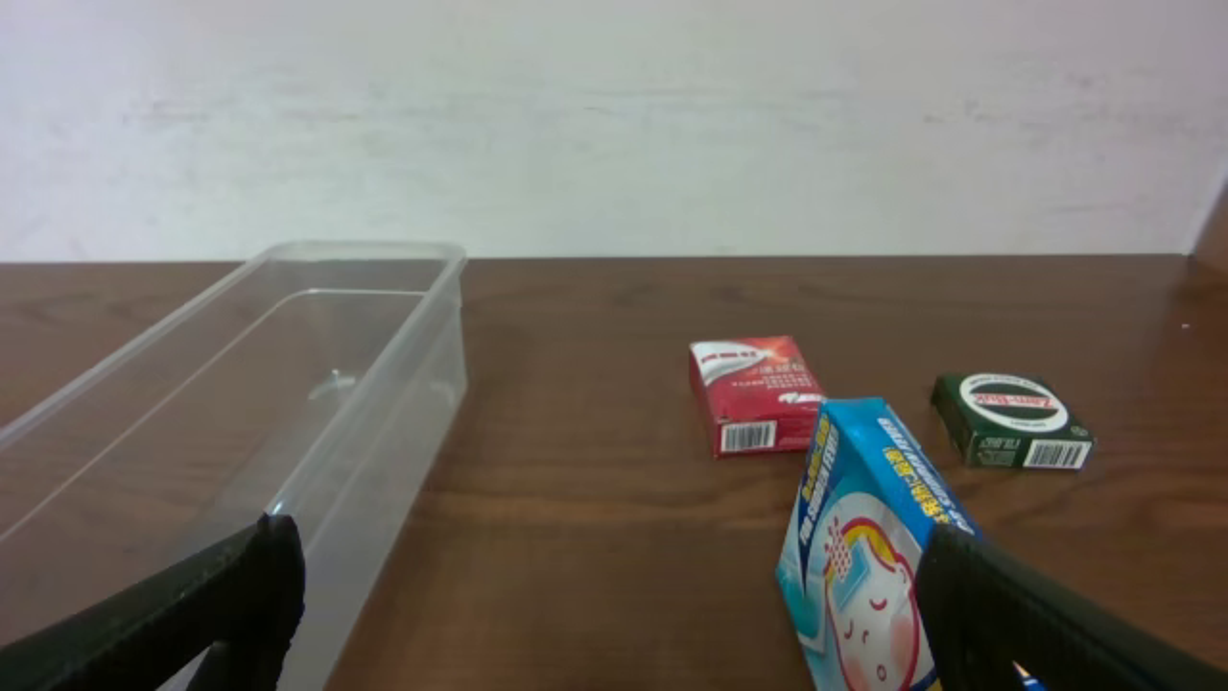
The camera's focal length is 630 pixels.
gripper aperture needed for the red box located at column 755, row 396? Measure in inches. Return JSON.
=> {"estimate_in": 2.8}
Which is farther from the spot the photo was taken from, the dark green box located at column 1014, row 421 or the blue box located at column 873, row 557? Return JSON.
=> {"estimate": "dark green box"}
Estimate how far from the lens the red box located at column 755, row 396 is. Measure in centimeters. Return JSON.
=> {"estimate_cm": 35.5}
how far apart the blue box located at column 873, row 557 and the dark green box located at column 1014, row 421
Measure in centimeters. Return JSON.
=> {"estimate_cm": 20.1}
